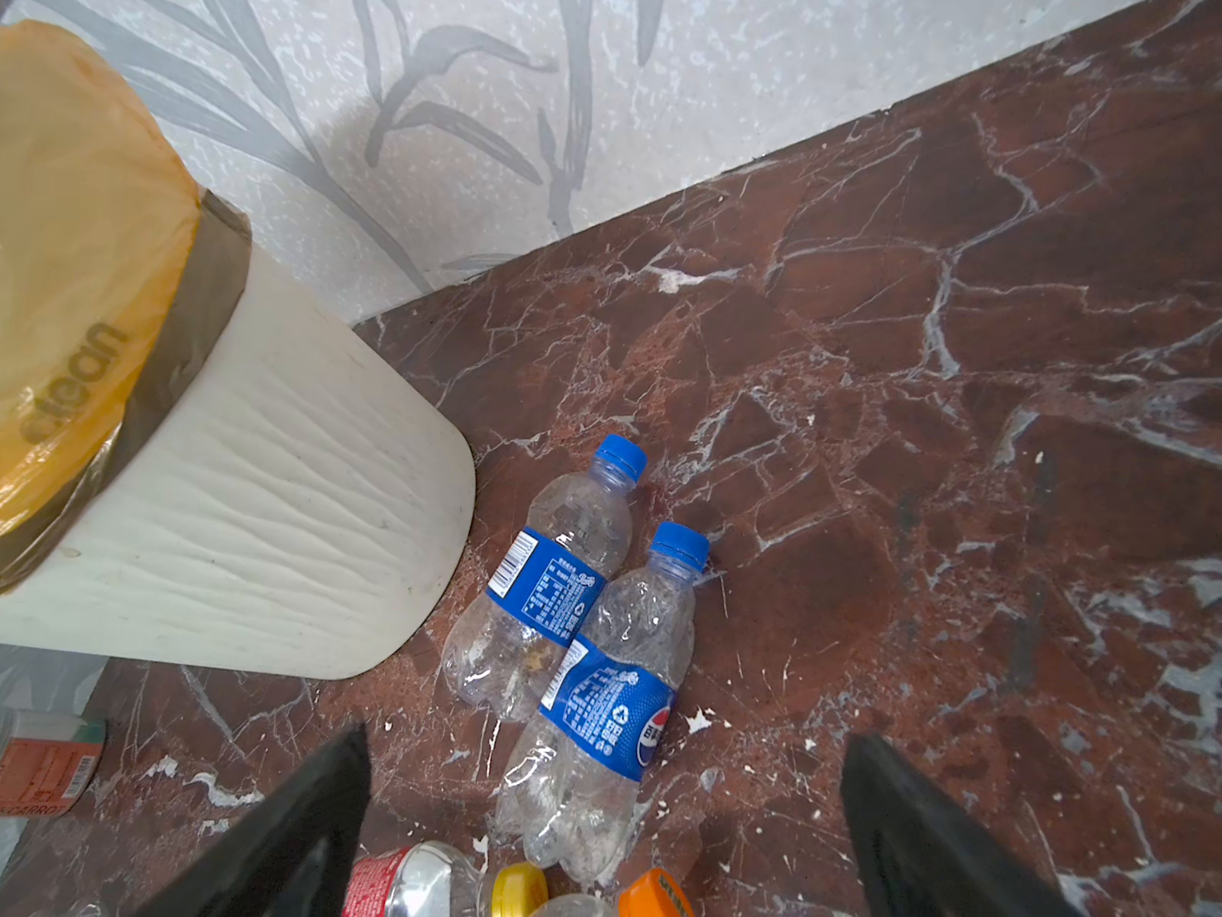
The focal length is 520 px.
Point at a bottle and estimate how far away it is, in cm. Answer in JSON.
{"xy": [512, 632], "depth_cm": 26.6}
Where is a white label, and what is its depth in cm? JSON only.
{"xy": [518, 555], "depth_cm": 28.2}
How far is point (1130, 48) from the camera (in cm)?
30.0
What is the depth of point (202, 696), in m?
0.467
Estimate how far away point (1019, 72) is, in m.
0.330
